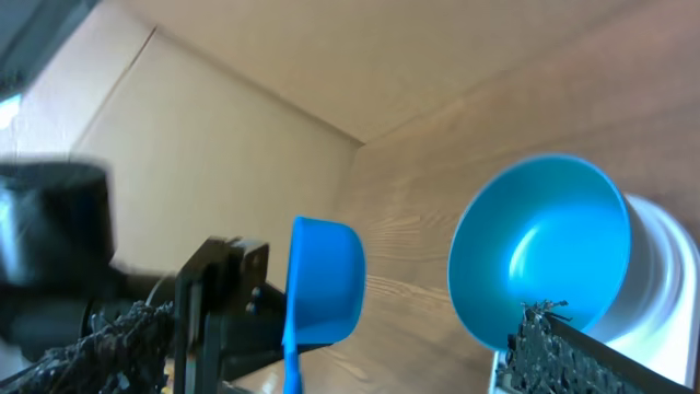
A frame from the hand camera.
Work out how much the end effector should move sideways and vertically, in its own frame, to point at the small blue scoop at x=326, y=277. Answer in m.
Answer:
0.014 metres left; 0.070 metres down
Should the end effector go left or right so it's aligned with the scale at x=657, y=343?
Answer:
right
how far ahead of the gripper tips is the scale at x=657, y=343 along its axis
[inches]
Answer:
4.4 inches
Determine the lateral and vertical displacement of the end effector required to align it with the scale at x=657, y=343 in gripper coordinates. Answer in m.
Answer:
0.219 metres right; 0.127 metres down
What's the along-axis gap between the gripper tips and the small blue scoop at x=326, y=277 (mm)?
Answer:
112 millimetres
